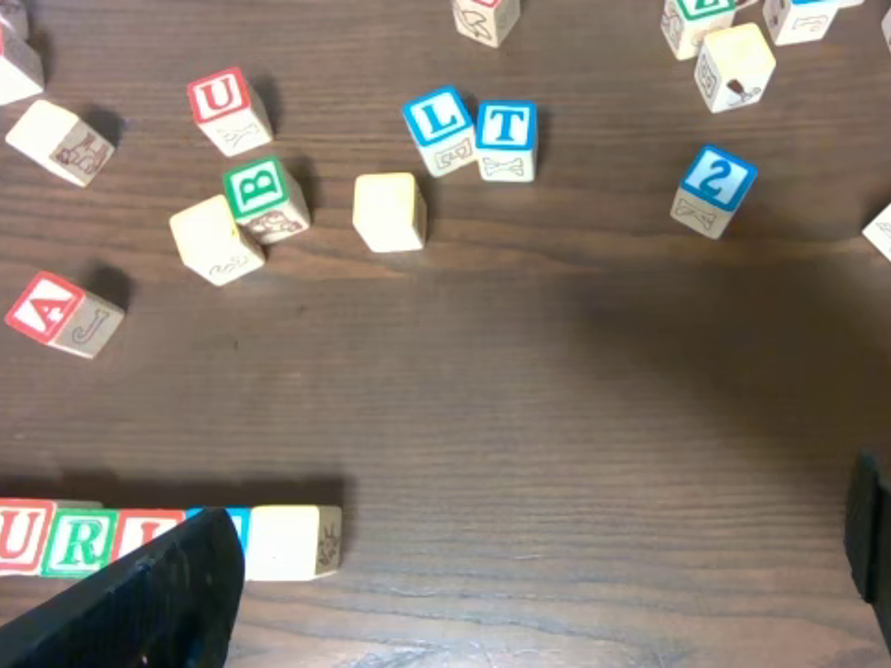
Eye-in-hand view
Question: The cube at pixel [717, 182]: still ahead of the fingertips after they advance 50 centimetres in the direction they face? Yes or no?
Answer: no

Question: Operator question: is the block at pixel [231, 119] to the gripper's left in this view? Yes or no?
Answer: yes

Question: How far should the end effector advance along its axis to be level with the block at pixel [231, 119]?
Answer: approximately 26.9 centimetres

